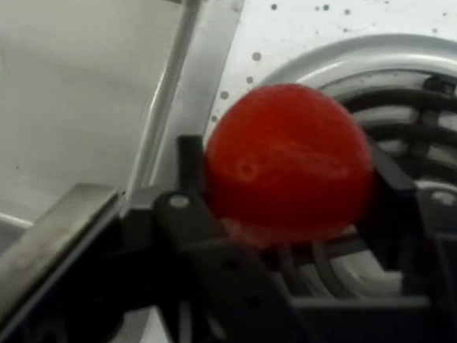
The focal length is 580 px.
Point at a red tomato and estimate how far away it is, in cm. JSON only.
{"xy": [289, 160], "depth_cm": 13.2}
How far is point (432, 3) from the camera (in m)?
0.205
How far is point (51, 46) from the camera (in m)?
0.288
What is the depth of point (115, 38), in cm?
28.3
